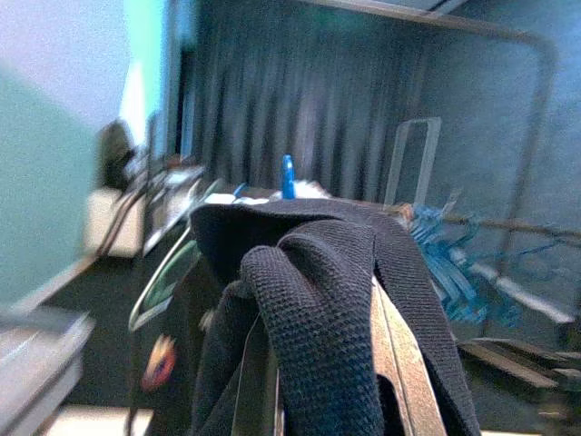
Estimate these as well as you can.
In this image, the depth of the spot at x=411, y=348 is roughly 7.2 cm.
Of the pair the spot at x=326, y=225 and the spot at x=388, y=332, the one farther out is the spot at x=326, y=225.
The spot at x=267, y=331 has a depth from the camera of 6.8 cm.
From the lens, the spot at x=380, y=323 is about 7.3 cm away.
